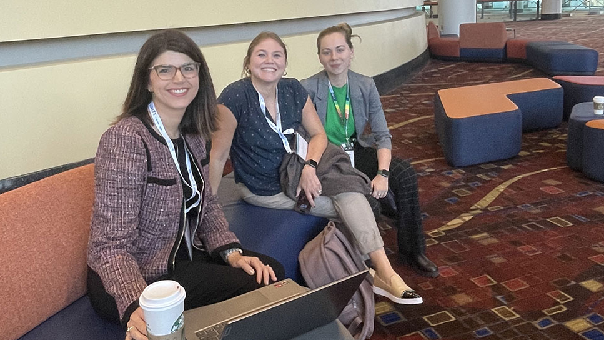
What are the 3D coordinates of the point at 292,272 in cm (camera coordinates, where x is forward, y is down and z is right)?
(243, 45, -4)

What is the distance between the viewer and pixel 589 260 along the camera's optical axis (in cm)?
291

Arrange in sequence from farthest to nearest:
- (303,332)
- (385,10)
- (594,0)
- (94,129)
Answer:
(594,0) → (385,10) → (94,129) → (303,332)

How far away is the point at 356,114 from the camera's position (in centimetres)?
302

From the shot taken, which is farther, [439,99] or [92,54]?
[439,99]

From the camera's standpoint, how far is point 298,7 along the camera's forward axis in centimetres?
536

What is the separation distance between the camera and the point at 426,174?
4399 millimetres

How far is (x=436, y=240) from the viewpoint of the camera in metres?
3.25

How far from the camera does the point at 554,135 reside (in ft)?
17.5

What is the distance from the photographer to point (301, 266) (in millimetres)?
2405

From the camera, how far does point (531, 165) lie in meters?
4.48

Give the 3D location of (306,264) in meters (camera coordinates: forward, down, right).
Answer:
(2.39, 0.41, 0.02)

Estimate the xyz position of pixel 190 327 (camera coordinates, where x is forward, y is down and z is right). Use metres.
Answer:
(1.54, 0.44, -0.31)

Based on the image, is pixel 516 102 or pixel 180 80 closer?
pixel 180 80

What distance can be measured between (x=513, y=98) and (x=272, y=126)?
134 inches

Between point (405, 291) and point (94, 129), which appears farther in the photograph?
point (94, 129)

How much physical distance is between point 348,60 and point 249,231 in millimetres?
1094

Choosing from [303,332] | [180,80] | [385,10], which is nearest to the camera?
[303,332]

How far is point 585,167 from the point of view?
410cm

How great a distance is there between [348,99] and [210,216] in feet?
3.97

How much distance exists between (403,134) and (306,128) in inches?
118

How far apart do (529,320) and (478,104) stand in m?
2.76

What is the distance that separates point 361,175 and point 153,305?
160 centimetres
